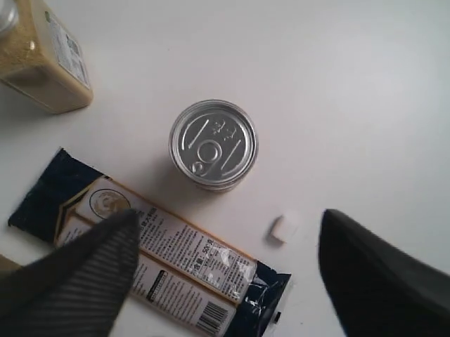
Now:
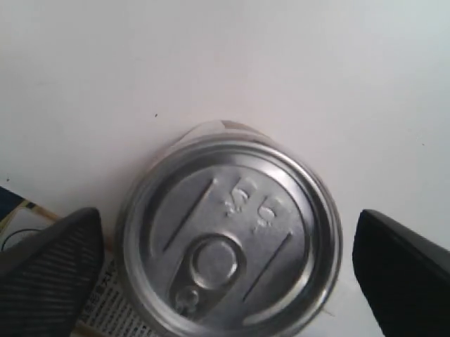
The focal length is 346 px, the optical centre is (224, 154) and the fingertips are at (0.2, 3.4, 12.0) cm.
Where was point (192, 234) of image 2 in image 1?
[199, 140]
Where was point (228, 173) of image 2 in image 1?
[214, 116]
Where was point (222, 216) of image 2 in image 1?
[211, 134]
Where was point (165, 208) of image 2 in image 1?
[189, 130]
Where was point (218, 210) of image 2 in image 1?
[210, 131]
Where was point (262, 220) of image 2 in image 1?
[228, 136]
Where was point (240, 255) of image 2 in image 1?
[219, 149]
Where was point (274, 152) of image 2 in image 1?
[233, 108]
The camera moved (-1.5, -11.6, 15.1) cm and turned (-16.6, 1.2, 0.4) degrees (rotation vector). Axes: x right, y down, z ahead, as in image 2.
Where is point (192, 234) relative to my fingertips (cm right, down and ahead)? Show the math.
Match in image 1: (199, 140)
Lens distortion: small
Corrected for the turn = (199, 140) rotated by (16.6, -1.2, -0.4) degrees = (190, 36)
Shift in y = 36 − 234 = -198 px
Pixels from centre = 36 − 154 = -118 px
Depth = (focal length × move down − pixels from centre × move ahead) ÷ shift = (346 × (-11.6) − (-118) × 15.1) ÷ (-198) = (-4013.6 − (-1781.8)) ÷ (-198) = -2231.8 ÷ (-198) = 11.3 cm
Right of the camera = (x − centre x) × depth ÷ focal length = (192 − 224) × 11.3 ÷ 346 = -1.0 cm
Down from the camera = (y − centre y) × depth ÷ focal length = (234 − 154) × 11.3 ÷ 346 = 2.6 cm
From the fingertips = (right, down, depth) − fingertips = (-1.0, 2.6, 11.3) − (0.2, 3.4, 12.0) = (-1.2, -0.8, -0.7) cm
Between the fingers? yes
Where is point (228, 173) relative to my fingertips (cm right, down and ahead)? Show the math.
Match in image 1: (214, 116)
Lens distortion: small
Corrected for the turn = (214, 116) rotated by (16.6, -1.2, -0.4) degrees = (205, 8)
Shift in y = 8 − 173 = -165 px
Pixels from centre = 8 − 154 = -146 px
Depth = (focal length × move down − pixels from centre × move ahead) ÷ shift = (346 × (-11.6) − (-146) × 15.1) ÷ (-165) = (-4013.6 − (-2204.6)) ÷ (-165) = -1809 ÷ (-165) = 11.0 cm
Right of the camera = (x − centre x) × depth ÷ focal length = (228 − 224) × 11.0 ÷ 346 = 0.1 cm
Down from the camera = (y − centre y) × depth ÷ focal length = (173 − 154) × 11.0 ÷ 346 = 0.6 cm
From the fingertips = (right, down, depth) − fingertips = (0.1, 0.6, 11.0) − (0.2, 3.4, 12.0) = (-0.1, -2.8, -1.0) cm
Between the fingers? no
